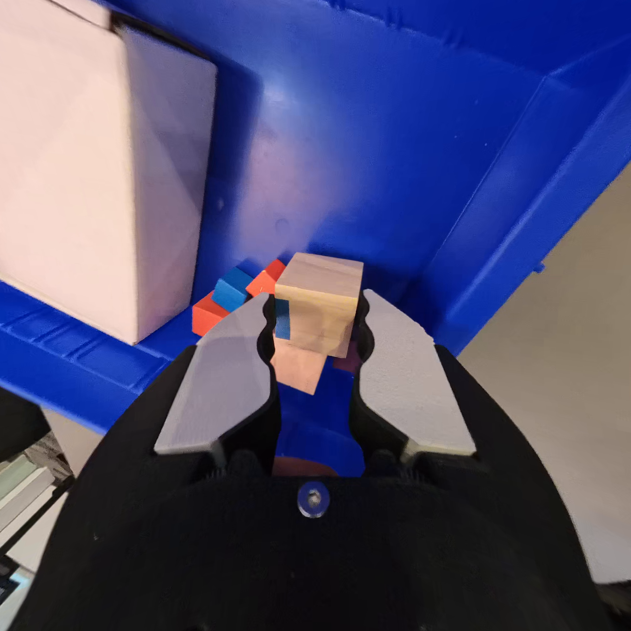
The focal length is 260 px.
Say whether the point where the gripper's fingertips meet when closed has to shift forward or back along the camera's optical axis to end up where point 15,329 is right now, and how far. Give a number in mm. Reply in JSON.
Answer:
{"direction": "forward", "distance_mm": 23}

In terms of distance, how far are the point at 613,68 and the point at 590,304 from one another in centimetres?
11.1

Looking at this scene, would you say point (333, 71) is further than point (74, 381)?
No

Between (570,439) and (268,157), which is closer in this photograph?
(268,157)

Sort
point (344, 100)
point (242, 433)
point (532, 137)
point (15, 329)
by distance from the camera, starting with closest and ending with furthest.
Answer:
1. point (242, 433)
2. point (532, 137)
3. point (344, 100)
4. point (15, 329)

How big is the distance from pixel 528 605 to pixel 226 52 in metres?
0.195

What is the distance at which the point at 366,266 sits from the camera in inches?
6.14

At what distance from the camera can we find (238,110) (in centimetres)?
13.2

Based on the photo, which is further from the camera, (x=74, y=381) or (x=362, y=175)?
(x=74, y=381)

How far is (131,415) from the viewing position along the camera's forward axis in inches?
2.69

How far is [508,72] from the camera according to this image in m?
0.100

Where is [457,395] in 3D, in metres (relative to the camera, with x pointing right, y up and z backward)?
(0.039, -0.022, -0.073)

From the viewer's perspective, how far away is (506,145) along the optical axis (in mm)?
110

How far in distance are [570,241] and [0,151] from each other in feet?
0.874

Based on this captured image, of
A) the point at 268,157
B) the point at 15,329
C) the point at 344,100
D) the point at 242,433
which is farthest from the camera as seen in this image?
the point at 15,329

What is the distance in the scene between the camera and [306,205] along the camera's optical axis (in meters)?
0.147

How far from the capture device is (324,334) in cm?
13.1

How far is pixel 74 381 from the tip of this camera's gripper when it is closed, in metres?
0.148

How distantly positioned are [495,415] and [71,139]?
179mm

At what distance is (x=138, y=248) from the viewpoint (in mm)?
132

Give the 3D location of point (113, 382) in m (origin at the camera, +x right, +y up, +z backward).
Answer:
(-0.121, -0.040, -0.158)

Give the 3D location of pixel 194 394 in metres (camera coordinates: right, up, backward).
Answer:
(-0.034, -0.022, -0.073)

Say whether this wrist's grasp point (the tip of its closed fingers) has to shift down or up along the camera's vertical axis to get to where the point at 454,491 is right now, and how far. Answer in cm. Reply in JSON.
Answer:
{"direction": "down", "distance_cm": 4.6}

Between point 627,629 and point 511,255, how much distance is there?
1288mm

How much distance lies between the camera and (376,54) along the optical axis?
108mm

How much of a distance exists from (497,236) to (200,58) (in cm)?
14.3

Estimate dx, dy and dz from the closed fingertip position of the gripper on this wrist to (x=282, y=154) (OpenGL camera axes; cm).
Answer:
(-1.7, 7.3, 0.5)
